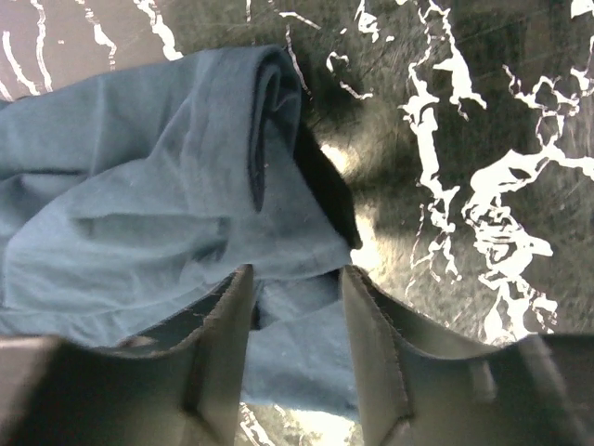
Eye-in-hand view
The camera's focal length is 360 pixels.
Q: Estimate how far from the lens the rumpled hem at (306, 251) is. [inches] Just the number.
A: 6.4
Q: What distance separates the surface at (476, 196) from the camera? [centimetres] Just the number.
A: 14.0
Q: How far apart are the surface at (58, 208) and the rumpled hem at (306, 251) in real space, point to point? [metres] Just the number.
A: 0.105
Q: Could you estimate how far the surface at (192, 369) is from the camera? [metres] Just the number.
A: 0.069
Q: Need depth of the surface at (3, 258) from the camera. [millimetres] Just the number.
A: 249
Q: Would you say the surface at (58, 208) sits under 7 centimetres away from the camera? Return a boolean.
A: False
